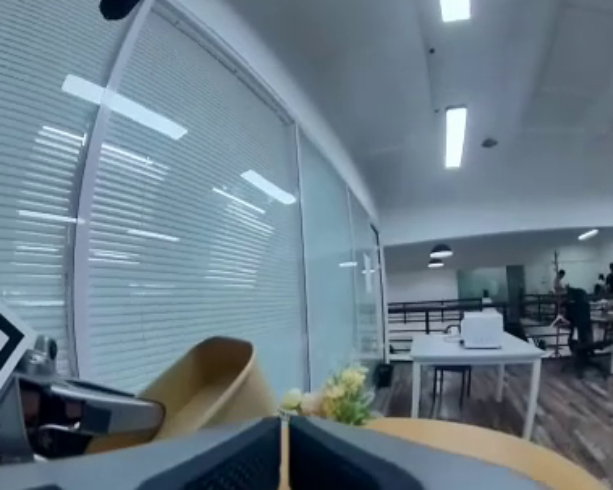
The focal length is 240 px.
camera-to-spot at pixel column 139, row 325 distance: 51.0 cm
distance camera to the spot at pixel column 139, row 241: 56.4 cm
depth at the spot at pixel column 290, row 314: 119.6 cm
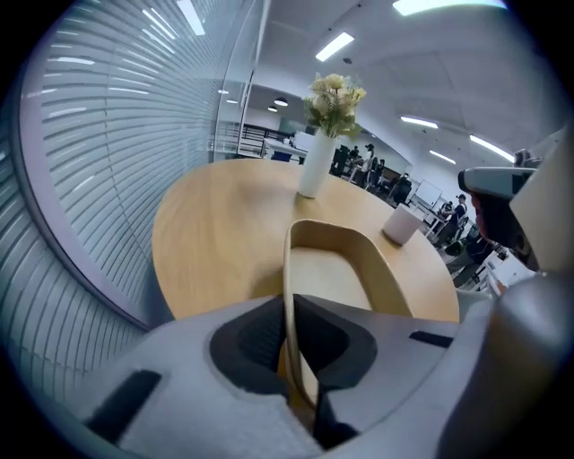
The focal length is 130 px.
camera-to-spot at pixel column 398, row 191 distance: 365.0 cm
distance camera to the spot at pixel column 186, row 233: 17.5 cm
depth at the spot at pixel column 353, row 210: 43.5 cm
